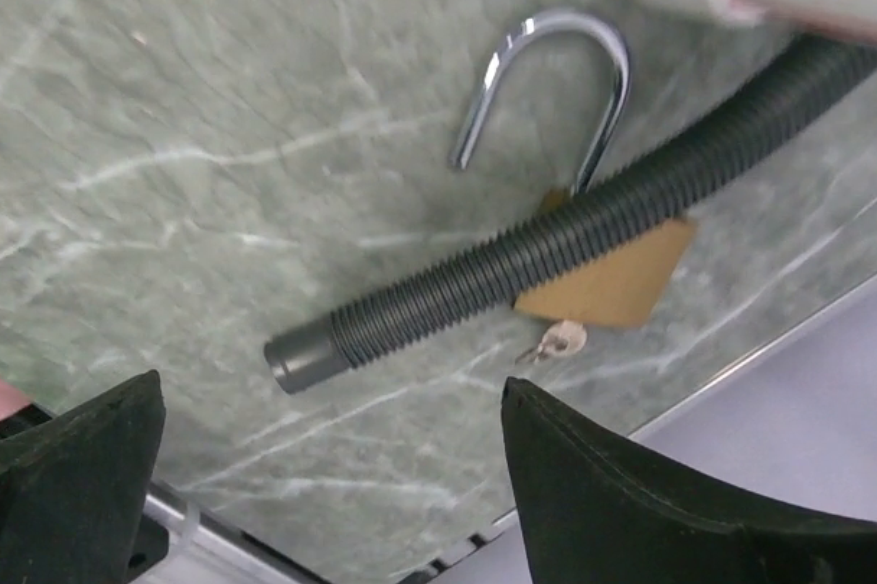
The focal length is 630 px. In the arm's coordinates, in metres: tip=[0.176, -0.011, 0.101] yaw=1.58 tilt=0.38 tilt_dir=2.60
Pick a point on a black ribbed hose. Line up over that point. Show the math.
Black ribbed hose: at (509, 266)
Spot straight below the gripper: (286, 229)
Offset right in the image ≈ 0.076 m
Offset up in the image ≈ -0.009 m
Image right, in the arm's axes = (cos(yaw), sin(yaw)) = (cos(1.58), sin(1.58)) = (-0.009, 1.000)
Image up, in the arm's axes = (-sin(yaw), cos(yaw)) = (-1.000, -0.009)
Move = offset right × image right + offset up × image up = 0.076 × (-0.009, 1.000) + (-0.009) × (-1.000, -0.009) = (0.008, 0.076) m
New position = tip + move = (0.176, -0.011) + (0.008, 0.076) = (0.184, 0.065) m
Length of the move = √(0.008² + 0.076²) = 0.076 m
Already lined up (within 0.02 m)? 0.076 ≥ 0.02, so no
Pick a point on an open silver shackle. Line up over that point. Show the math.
Open silver shackle: at (569, 20)
Spot straight below the gripper: (286, 229)
Offset right in the image ≈ 0.098 m
Offset up in the image ≈ 0.068 m
Image right, in the arm's axes = (cos(yaw), sin(yaw)) = (cos(1.58), sin(1.58)) = (-0.009, 1.000)
Image up, in the arm's axes = (-sin(yaw), cos(yaw)) = (-1.000, -0.009)
Move = offset right × image right + offset up × image up = 0.098 × (-0.009, 1.000) + 0.068 × (-1.000, -0.009) = (-0.069, 0.097) m
New position = tip + move = (0.176, -0.011) + (-0.069, 0.097) = (0.107, 0.086) m
Length of the move = √((-0.069)² + 0.097²) = 0.119 m
Already lined up (within 0.02 m)? 0.119 ≥ 0.02, so no
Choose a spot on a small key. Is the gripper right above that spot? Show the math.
Small key: at (556, 345)
Spot straight below the gripper: (286, 229)
Offset right in the image ≈ 0.116 m
Offset up in the image ≈ -0.066 m
Image right, in the arm's axes = (cos(yaw), sin(yaw)) = (cos(1.58), sin(1.58)) = (-0.009, 1.000)
Image up, in the arm's axes = (-sin(yaw), cos(yaw)) = (-1.000, -0.009)
Move = offset right × image right + offset up × image up = 0.116 × (-0.009, 1.000) + (-0.066) × (-1.000, -0.009) = (0.065, 0.117) m
New position = tip + move = (0.176, -0.011) + (0.065, 0.117) = (0.241, 0.106) m
Length of the move = √(0.065² + 0.117²) = 0.134 m
Lined up (within 0.02 m)? 0.134 ≥ 0.02, so no
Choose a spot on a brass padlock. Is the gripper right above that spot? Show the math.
Brass padlock: at (618, 280)
Spot straight below the gripper: (286, 229)
Offset right in the image ≈ 0.131 m
Offset up in the image ≈ -0.028 m
Image right, in the arm's axes = (cos(yaw), sin(yaw)) = (cos(1.58), sin(1.58)) = (-0.009, 1.000)
Image up, in the arm's axes = (-sin(yaw), cos(yaw)) = (-1.000, -0.009)
Move = offset right × image right + offset up × image up = 0.131 × (-0.009, 1.000) + (-0.028) × (-1.000, -0.009) = (0.027, 0.131) m
New position = tip + move = (0.176, -0.011) + (0.027, 0.131) = (0.203, 0.120) m
Length of the move = √(0.027² + 0.131²) = 0.134 m
Lined up (within 0.02 m)? 0.134 ≥ 0.02, so no
